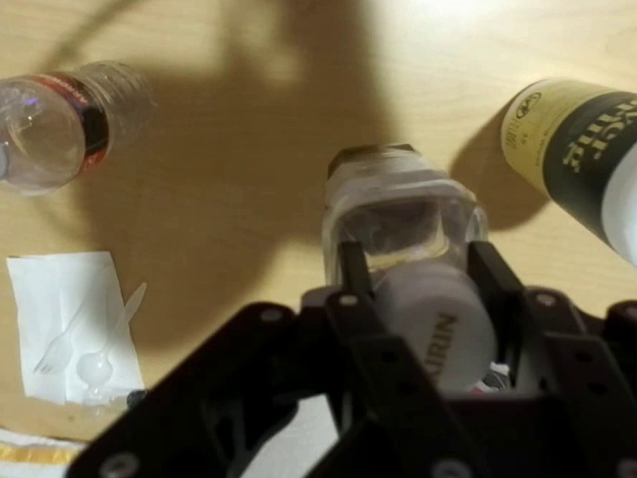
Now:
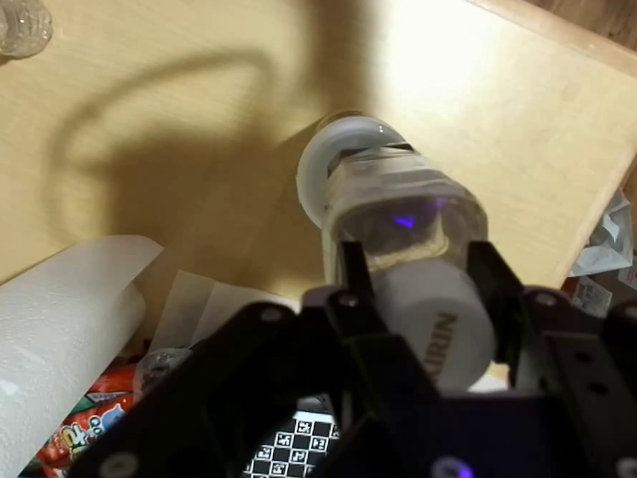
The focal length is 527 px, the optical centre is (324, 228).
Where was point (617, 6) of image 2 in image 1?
out of view
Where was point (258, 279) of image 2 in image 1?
hidden
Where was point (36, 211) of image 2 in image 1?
[193, 303]
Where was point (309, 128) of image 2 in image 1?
[488, 118]
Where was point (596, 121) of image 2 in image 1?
out of view
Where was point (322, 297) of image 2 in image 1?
on the gripper
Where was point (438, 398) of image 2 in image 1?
on the gripper
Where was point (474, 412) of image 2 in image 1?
on the gripper
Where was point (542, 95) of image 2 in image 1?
out of view
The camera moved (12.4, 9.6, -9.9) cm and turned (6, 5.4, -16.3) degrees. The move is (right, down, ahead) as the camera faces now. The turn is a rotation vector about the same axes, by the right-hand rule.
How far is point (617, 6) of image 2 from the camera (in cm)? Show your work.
Same point in image 1: out of view, so can't triangulate
Estimated depth ≈ 125.5 cm
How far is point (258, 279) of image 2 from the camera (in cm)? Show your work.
Same point in image 1: hidden, so can't triangulate
Estimated depth ≈ 59.9 cm
